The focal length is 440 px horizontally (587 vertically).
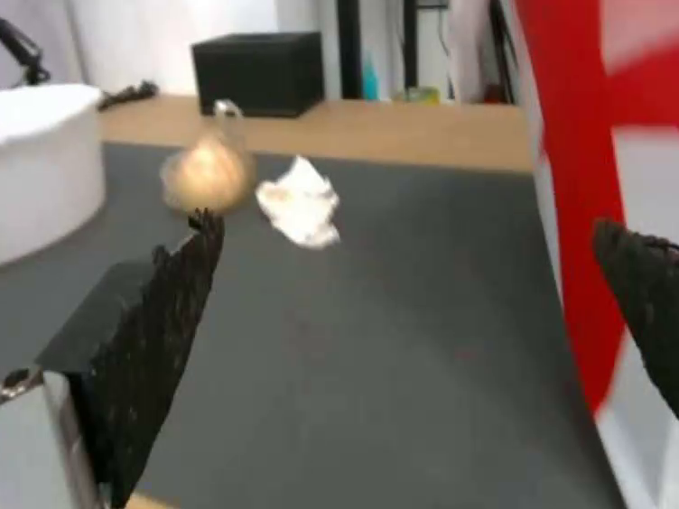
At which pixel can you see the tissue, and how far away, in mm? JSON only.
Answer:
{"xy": [300, 203], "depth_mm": 447}

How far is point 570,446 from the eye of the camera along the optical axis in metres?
0.235

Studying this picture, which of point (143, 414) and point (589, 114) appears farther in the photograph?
point (589, 114)

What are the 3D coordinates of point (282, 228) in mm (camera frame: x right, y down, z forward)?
(-55, -19, 433)

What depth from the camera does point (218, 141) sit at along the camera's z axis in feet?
1.586

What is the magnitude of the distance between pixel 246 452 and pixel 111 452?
0.618 feet

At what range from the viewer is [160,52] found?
0.993 m

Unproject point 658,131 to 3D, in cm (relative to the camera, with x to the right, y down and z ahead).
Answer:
(11.1, -3.2, 14.3)

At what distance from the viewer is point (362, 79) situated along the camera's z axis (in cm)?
99.8

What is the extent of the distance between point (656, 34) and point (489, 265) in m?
0.242

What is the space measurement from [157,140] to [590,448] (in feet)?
2.286

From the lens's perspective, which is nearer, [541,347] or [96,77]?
[541,347]

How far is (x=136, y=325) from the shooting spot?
0.288ft

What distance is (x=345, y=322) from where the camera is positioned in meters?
0.331

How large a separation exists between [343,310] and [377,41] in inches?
43.23

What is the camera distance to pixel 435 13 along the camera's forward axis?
1.808m

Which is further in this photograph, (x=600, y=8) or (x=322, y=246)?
(x=322, y=246)

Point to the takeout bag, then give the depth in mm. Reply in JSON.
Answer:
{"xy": [658, 86], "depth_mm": 138}

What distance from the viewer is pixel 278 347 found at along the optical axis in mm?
317
